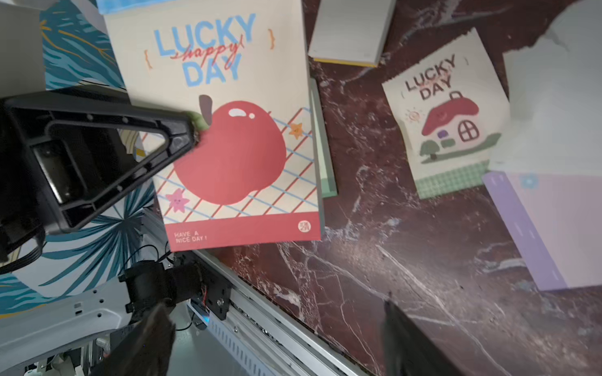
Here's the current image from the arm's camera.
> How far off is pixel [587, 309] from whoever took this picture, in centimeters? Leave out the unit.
24.0
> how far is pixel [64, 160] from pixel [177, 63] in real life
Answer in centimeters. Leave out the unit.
9.4
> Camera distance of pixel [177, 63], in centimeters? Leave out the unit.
13.3
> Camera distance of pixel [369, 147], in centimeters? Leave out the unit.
32.0
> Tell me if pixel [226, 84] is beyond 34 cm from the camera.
no
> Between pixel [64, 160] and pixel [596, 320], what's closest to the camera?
pixel [64, 160]
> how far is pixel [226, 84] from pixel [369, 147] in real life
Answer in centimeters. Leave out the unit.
21.7
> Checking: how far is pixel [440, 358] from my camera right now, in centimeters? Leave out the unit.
7.5
